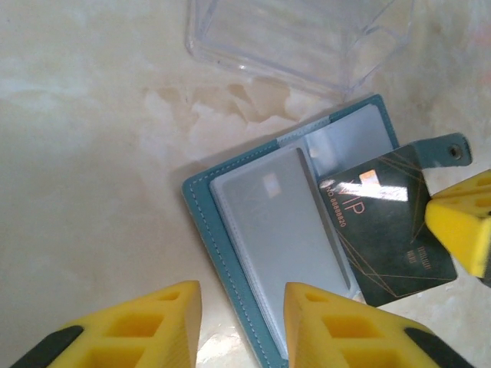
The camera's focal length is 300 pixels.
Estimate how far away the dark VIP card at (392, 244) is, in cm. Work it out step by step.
Real span ≈ 7.9 cm
Endpoints: (365, 163), (410, 294)
Apparent span = √((410 - 365)² + (294 - 163)²) = 139 px
Distance from the camera = focal length × real span / apparent span = 300 × 7.9 / 139 = 17.1 cm
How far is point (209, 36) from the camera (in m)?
0.15
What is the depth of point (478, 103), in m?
0.30
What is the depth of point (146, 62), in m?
0.13
